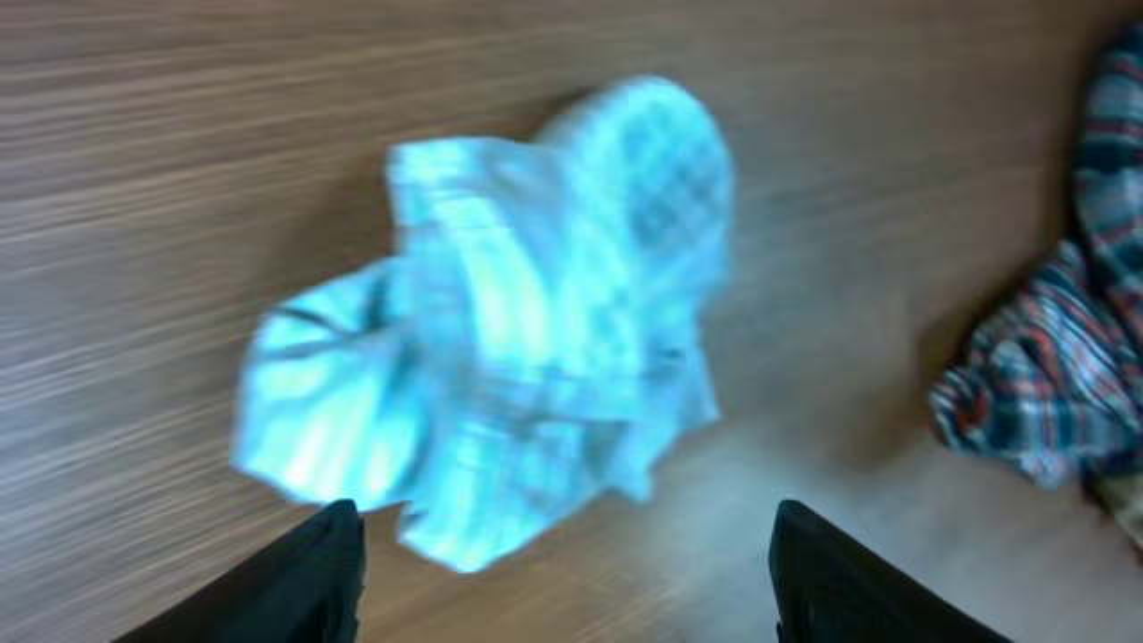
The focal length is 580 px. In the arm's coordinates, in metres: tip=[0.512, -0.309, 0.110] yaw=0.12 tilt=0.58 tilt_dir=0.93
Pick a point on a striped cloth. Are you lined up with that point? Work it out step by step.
Striped cloth: pixel (477, 384)
Going straight down, the gripper lands at: (458, 427)
Error right in the picture ~ 0.004 m
Error up in the picture ~ 0.013 m
Picture right, in the arm's axes = (cos(yaw), sin(yaw)) = (cos(0.12), sin(0.12)) = (0.993, 0.120)
Picture up, in the arm's axes = (-sin(yaw), cos(yaw)) = (-0.120, 0.993)
Move = error right * picture right + error up * picture up = 0.004 * (0.993, 0.120) + 0.013 * (-0.120, 0.993) = (0.002, 0.013) m
New position = tip + move = (0.512, -0.309) + (0.002, 0.013) = (0.514, -0.296) m
Distance to move = sqrt(0.002**2 + 0.013**2) = 0.013 m
Lined up (within 0.02 m)? 0.013 < 0.02, so yes
